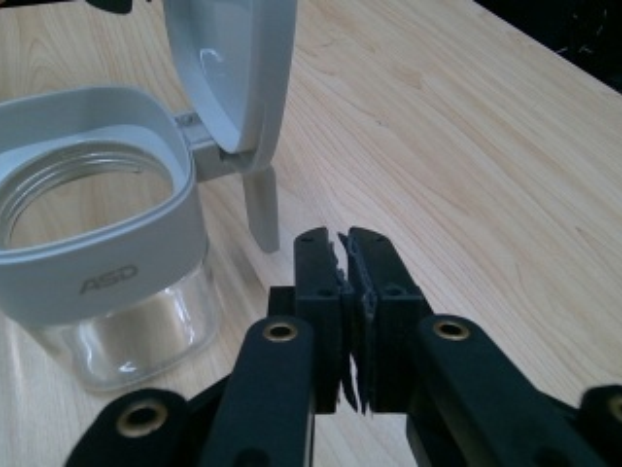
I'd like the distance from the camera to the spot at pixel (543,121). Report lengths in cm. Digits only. 35.4
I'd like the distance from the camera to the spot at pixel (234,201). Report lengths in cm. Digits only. 26.6
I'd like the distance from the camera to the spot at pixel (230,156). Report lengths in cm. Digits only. 15.8
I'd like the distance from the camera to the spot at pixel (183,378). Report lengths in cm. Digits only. 19.4
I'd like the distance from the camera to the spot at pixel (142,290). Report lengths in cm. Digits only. 13.6
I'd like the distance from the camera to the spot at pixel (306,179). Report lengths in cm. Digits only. 28.3
